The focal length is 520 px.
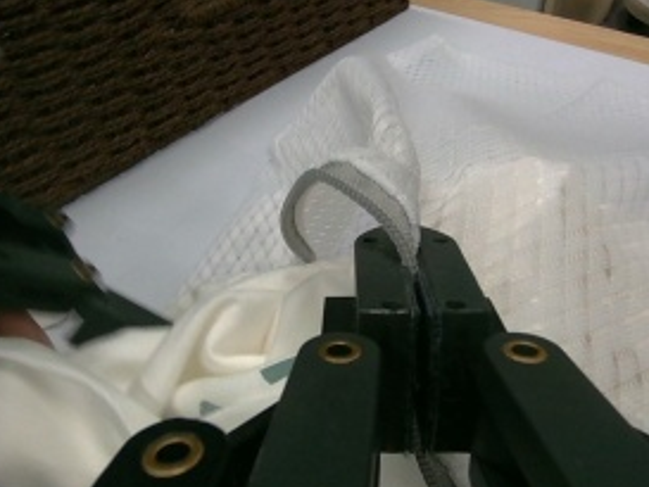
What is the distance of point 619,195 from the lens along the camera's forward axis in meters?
0.227

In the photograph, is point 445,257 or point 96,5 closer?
point 445,257

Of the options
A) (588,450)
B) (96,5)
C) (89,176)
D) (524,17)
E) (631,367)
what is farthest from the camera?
(524,17)

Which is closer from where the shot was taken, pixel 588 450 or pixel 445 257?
pixel 588 450

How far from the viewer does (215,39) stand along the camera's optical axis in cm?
32.0

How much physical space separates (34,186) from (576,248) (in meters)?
0.269

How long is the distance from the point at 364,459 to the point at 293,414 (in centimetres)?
1.0

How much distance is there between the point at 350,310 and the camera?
0.296 feet

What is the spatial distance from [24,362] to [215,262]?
0.119 meters

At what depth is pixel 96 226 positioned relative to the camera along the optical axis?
0.284 meters

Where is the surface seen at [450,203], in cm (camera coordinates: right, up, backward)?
(6.0, 1.9, -24.0)

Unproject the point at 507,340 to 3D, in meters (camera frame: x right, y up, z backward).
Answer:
(0.026, -0.014, -0.072)

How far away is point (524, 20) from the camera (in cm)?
42.6

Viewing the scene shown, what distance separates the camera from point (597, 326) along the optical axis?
191 mm

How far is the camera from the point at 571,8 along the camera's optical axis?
1.375 m

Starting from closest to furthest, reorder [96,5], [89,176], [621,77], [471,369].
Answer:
[471,369] → [96,5] → [89,176] → [621,77]

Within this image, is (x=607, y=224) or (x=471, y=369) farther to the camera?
(x=607, y=224)

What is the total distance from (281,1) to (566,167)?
219mm

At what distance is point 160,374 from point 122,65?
202mm

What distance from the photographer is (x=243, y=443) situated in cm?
6.3

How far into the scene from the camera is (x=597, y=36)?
395mm

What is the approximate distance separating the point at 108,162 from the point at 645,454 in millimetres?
304

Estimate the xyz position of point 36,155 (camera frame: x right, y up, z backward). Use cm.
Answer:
(-14.7, 4.5, -27.3)
